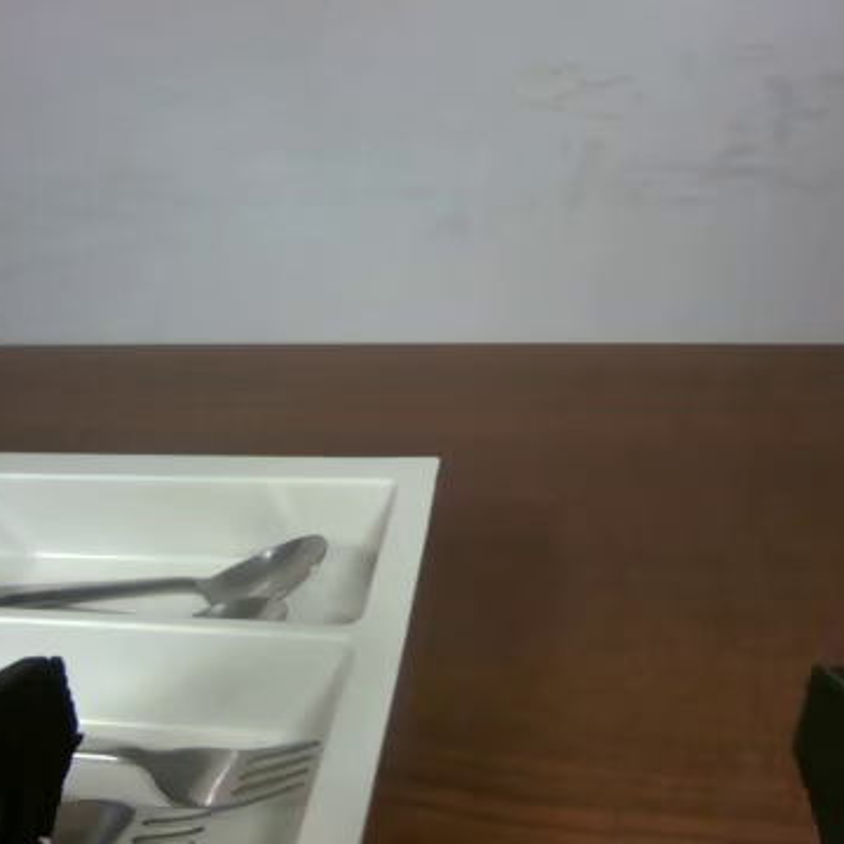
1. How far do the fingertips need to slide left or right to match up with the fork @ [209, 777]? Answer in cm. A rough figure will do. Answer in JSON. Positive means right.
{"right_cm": -8}
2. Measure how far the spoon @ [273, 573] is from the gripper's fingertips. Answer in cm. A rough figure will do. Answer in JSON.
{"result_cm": 27}
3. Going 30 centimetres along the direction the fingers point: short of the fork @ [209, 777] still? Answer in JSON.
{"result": false}
